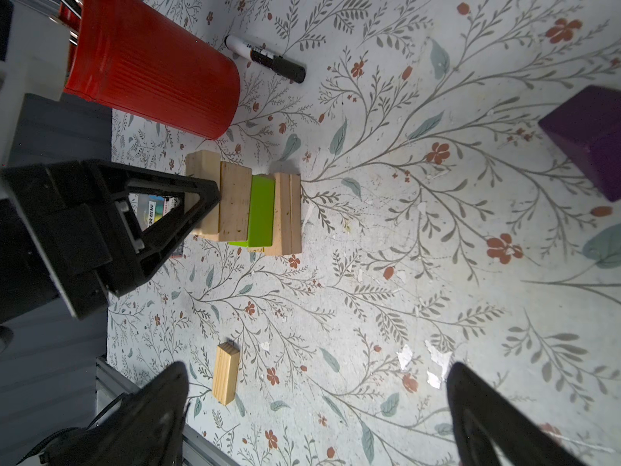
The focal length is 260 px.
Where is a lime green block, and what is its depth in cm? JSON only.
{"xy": [262, 185], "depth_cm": 24.1}
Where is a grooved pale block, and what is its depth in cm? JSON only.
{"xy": [229, 356], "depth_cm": 31.1}
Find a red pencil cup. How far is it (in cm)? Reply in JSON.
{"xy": [146, 68], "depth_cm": 25.6}
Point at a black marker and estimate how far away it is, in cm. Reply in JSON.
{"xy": [286, 68], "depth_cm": 27.1}
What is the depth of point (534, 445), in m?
0.063
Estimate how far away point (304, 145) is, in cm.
27.1
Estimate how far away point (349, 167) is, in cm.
23.9
